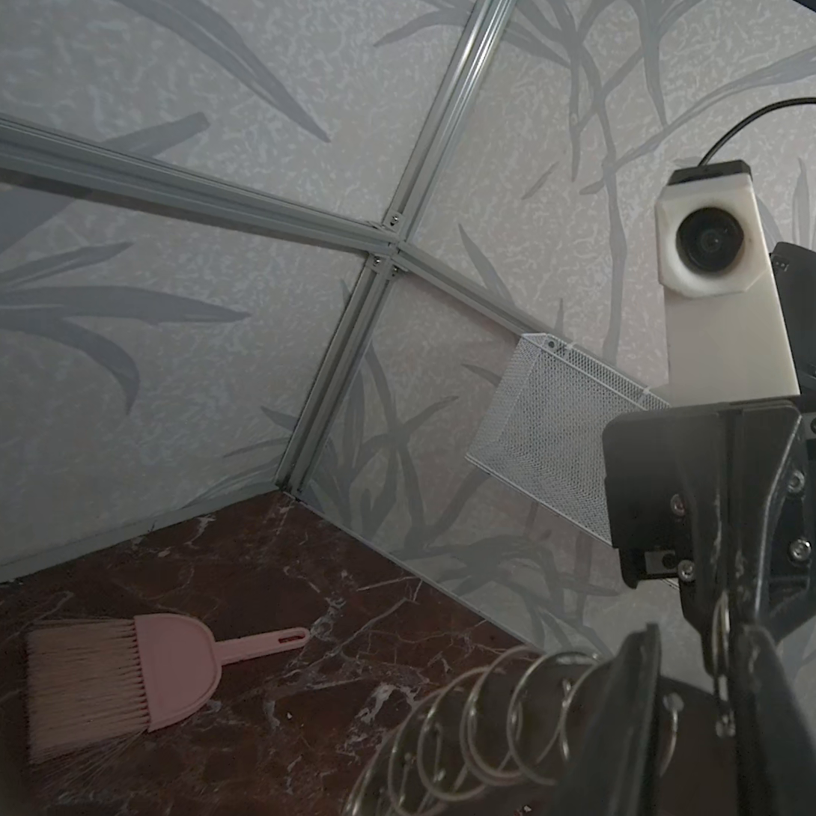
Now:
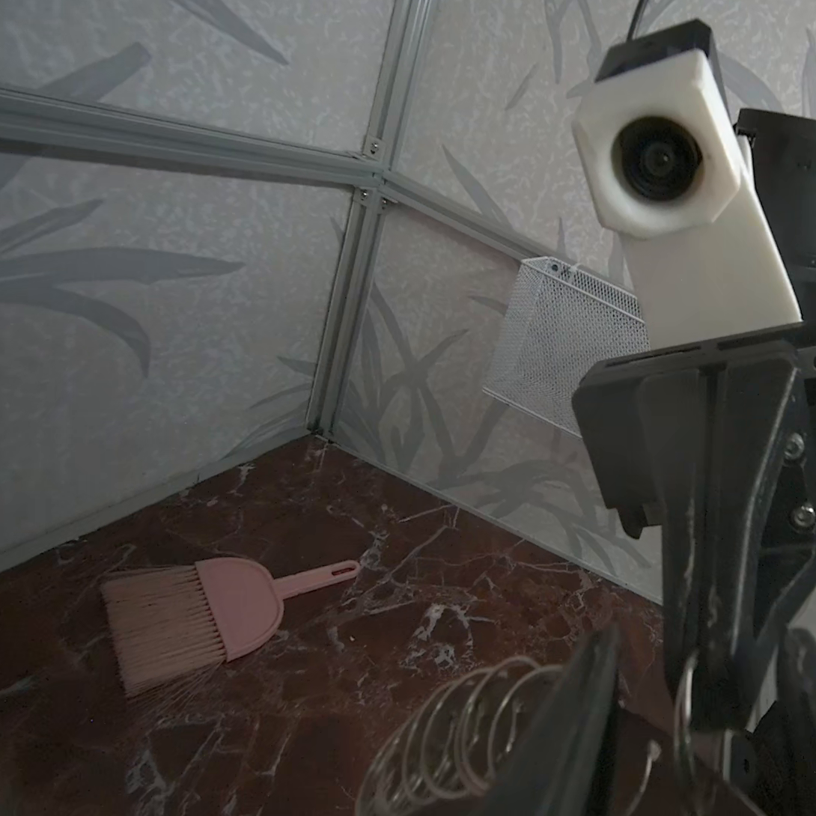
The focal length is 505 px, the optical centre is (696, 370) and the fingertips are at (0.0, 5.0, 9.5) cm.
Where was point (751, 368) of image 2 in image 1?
[764, 413]
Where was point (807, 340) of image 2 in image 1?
[806, 406]
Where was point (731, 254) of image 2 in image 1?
[750, 325]
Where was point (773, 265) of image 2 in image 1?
[782, 342]
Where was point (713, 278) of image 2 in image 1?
[734, 343]
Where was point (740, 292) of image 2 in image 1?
[753, 360]
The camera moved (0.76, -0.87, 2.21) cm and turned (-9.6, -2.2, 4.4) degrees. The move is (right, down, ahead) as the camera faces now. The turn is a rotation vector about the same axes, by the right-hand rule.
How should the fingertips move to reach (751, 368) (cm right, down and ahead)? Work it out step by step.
Same point in image 1: (764, 413)
Lens distortion: small, but non-square pixels can throw off triangulation
Estimated depth ≈ 13.7 cm
Right of the camera = (x - centre x) * depth / focal length = (751 - 696) * 13.7 / 505 = 1.5 cm
Down from the camera = (y - centre y) * depth / focal length = (368 - 370) * 13.7 / 505 = -0.1 cm
From the fingertips = (right, down, depth) - fingertips = (1.5, -0.1, 13.7) - (0.0, 5.0, 9.5) = (1.5, -5.1, 4.2) cm
Between the fingers? no
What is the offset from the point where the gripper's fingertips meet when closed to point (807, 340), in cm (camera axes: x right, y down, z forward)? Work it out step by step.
Same point in image 1: (806, 406)
Lens distortion: small, but non-square pixels can throw off triangulation
Estimated depth ≈ 15.8 cm
Right of the camera = (x - centre x) * depth / focal length = (807 - 696) * 15.8 / 505 = 3.5 cm
Down from the camera = (y - centre y) * depth / focal length = (340 - 370) * 15.8 / 505 = -0.9 cm
From the fingertips = (right, down, depth) - fingertips = (3.5, -0.9, 15.8) - (0.0, 5.0, 9.5) = (3.5, -5.9, 6.3) cm
Between the fingers? no
